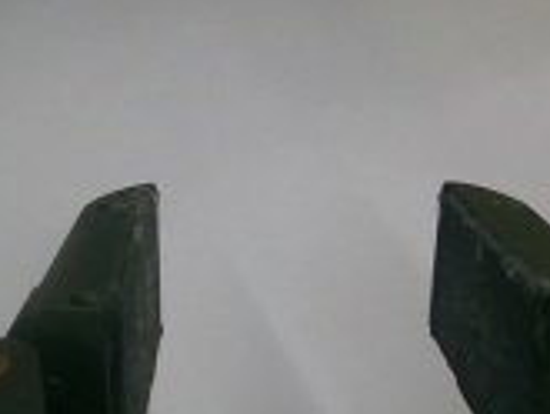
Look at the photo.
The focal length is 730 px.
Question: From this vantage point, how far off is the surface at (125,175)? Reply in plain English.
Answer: Somewhere near 221 millimeters.

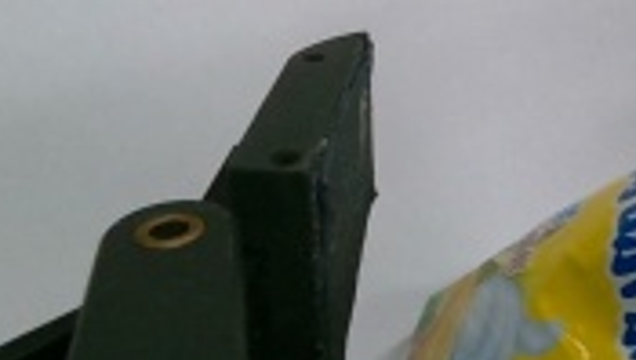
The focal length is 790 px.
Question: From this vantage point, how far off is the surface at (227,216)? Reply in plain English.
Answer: Somewhere near 76 millimeters.

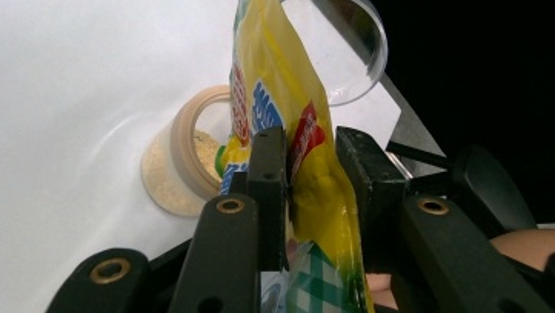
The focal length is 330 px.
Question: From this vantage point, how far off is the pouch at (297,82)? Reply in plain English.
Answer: Somewhere near 99 millimeters.

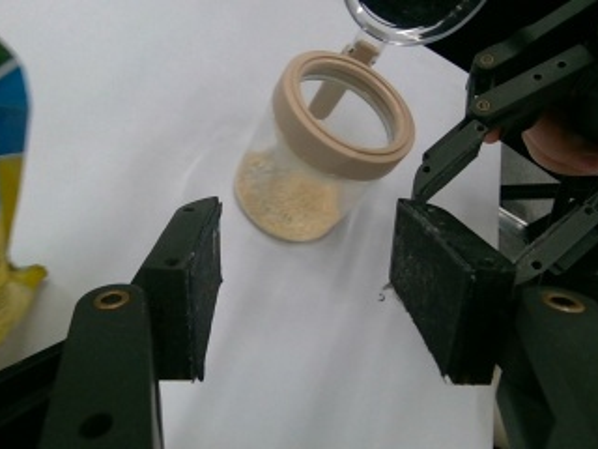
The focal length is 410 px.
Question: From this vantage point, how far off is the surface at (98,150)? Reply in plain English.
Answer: Somewhere near 248 millimeters.

